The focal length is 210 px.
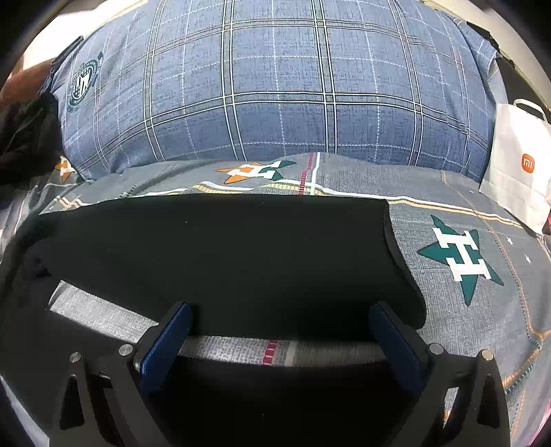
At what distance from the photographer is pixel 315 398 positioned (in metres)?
0.08

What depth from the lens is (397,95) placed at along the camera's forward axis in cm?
23.9

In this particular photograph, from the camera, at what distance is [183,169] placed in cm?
27.8

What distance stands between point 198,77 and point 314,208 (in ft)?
1.00

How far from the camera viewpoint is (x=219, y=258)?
128 mm

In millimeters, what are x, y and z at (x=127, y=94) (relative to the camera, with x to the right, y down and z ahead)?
(-284, -282, 254)

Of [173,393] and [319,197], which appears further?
[319,197]

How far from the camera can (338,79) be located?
0.24m

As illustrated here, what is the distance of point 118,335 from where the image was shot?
103mm

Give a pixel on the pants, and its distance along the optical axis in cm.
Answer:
[223, 257], 12.8 cm

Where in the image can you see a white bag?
[520,161]

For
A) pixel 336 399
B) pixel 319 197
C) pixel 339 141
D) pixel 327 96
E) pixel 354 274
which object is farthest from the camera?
pixel 339 141

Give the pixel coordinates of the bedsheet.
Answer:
(482, 309)

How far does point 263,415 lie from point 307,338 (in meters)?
0.05

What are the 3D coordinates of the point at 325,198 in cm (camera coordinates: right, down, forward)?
(3.8, -3.4, 16.1)

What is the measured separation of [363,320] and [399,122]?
321 millimetres

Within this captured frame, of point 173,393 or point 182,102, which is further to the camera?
point 182,102

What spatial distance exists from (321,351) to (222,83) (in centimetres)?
36.2

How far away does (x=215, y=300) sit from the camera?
113 millimetres

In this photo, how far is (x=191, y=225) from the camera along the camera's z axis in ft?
0.48

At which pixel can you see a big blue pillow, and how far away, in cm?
[275, 86], 25.9 cm
